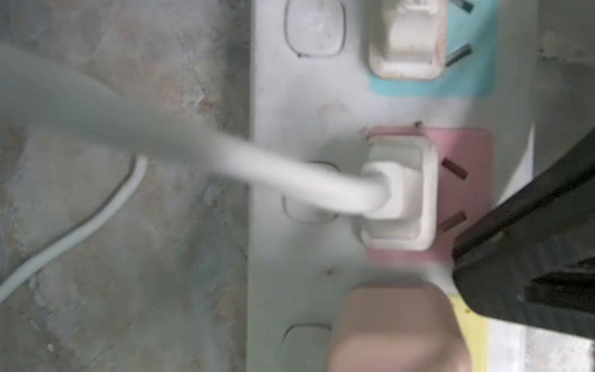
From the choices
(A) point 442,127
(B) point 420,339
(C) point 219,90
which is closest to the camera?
(B) point 420,339

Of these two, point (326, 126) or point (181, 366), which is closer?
point (326, 126)

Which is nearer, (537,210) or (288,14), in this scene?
(537,210)

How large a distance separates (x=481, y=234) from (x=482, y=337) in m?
0.04

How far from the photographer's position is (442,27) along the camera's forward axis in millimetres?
106

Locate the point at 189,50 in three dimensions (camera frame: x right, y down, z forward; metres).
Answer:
(-0.033, -0.042, 0.163)

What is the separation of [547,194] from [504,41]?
0.145 feet

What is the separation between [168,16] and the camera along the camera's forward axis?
0.538ft

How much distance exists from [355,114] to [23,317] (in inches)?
5.23

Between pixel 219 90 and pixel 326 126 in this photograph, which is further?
pixel 219 90

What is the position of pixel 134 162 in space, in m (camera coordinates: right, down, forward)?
(-0.051, -0.007, 0.168)

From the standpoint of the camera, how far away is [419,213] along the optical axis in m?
0.11

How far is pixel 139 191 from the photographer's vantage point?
6.65 inches

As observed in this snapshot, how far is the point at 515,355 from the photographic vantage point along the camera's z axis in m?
0.12

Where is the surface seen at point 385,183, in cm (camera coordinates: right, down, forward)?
(2.0, -0.1, 10.3)

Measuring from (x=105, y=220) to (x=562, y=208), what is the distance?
0.459ft

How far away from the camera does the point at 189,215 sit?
0.544ft

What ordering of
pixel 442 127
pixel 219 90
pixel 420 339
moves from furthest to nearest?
pixel 219 90
pixel 442 127
pixel 420 339

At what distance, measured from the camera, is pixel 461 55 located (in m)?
0.12

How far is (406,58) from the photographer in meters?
0.11

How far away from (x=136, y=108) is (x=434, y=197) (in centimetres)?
10.0

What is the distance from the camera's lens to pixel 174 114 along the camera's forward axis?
16.3 centimetres

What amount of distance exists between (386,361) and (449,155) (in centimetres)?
6.1
